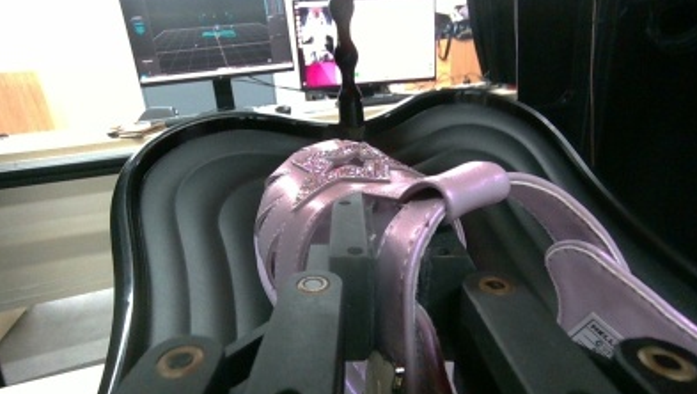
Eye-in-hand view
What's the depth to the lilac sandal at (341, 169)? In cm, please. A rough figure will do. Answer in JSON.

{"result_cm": 14}

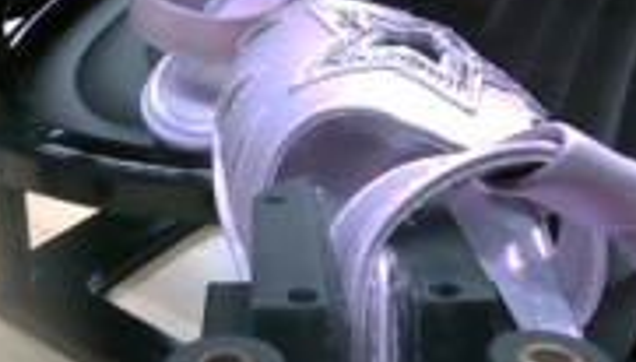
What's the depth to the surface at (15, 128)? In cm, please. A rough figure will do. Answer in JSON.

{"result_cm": 26}

